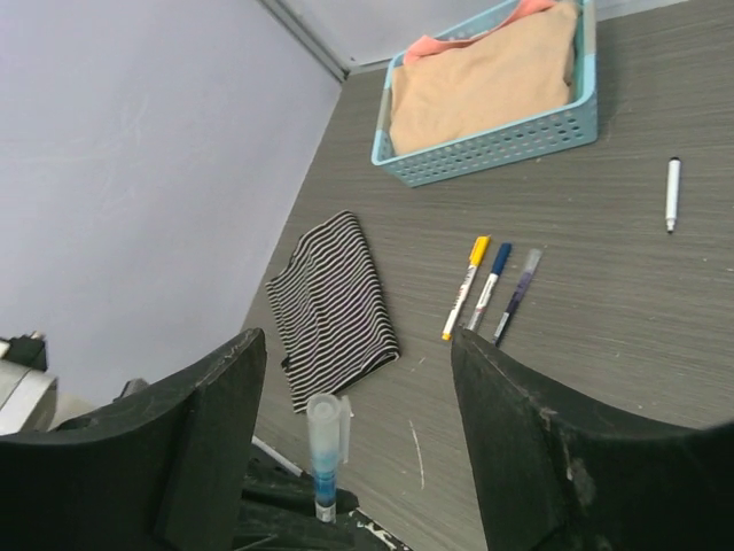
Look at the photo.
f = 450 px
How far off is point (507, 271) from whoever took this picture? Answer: 0.545 m.
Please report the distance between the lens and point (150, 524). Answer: 0.072 m.
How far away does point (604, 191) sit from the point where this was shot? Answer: 0.505 m.
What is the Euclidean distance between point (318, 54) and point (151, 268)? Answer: 0.537 m.
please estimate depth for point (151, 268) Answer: 0.769 m.
